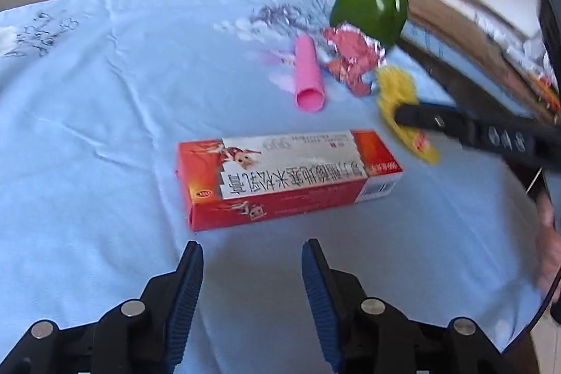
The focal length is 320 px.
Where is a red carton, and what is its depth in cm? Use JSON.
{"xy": [287, 177], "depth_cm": 16.4}
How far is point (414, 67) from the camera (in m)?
0.339
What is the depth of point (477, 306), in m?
0.158
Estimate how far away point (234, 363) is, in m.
0.121
